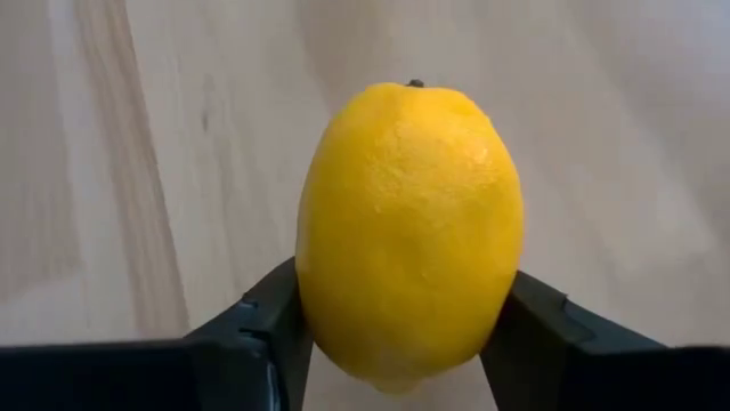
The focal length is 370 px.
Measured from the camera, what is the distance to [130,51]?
20.7 cm

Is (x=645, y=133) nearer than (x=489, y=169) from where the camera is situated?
No

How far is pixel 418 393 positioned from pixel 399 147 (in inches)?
4.51

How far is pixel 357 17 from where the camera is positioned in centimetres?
19.9

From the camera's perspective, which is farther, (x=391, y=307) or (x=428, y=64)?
(x=428, y=64)

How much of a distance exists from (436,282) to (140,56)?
21.7 cm

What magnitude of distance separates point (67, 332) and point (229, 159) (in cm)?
10.7

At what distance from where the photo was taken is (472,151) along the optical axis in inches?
2.91

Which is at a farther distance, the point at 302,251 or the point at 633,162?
the point at 633,162

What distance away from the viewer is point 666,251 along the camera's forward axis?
154 mm

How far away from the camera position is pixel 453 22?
0.634 feet

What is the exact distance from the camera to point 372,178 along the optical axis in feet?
0.235

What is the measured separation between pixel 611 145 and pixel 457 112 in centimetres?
13.0

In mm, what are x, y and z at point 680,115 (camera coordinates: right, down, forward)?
(144, -42, 169)

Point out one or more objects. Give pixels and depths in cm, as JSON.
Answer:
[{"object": "lemon", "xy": [408, 234], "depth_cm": 7.0}]

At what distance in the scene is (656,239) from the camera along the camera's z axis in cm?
15.6

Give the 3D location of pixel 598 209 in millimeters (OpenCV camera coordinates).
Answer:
(101, 1, 161)

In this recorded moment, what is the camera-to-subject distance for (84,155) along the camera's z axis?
191mm
